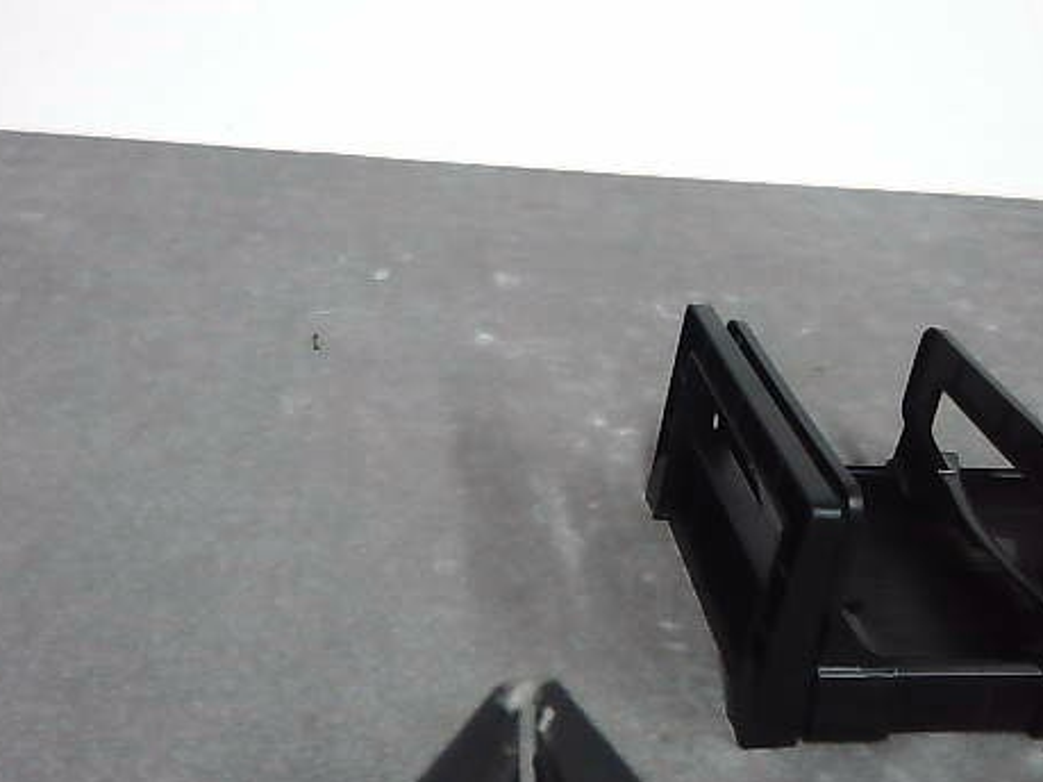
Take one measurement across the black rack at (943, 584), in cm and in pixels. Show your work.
Physical span ≈ 12.8 cm
Edge pixels: (943, 333), (943, 728)
Apparent span = 728 − 333 = 395 px
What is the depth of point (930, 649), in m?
0.32
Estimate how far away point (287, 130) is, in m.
0.68
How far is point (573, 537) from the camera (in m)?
0.36
